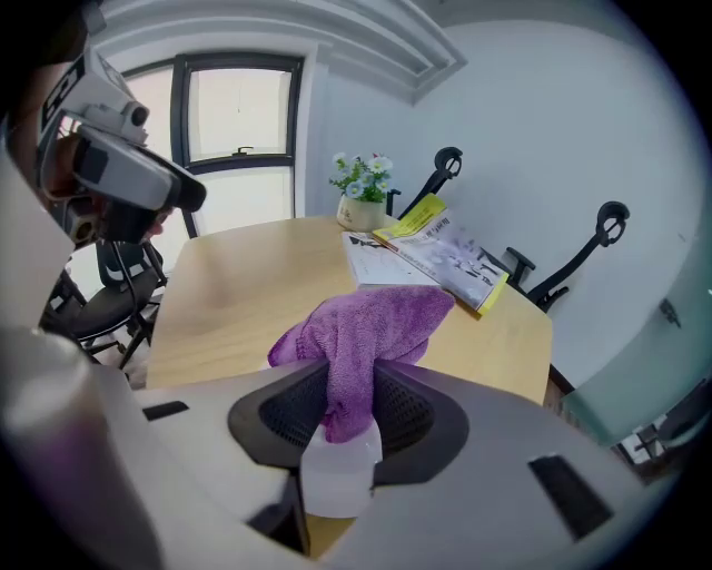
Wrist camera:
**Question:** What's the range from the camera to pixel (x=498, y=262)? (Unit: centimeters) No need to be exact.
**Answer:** 65 centimeters

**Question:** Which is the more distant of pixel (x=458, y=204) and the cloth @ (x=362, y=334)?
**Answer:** pixel (x=458, y=204)

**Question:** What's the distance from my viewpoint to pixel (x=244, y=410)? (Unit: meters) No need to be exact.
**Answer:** 0.04 meters

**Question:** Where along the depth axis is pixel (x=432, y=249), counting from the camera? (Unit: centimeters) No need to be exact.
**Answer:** 32 centimeters

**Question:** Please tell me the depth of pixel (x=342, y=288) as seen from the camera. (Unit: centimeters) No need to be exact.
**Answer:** 24 centimeters

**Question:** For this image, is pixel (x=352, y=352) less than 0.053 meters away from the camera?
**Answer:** nope

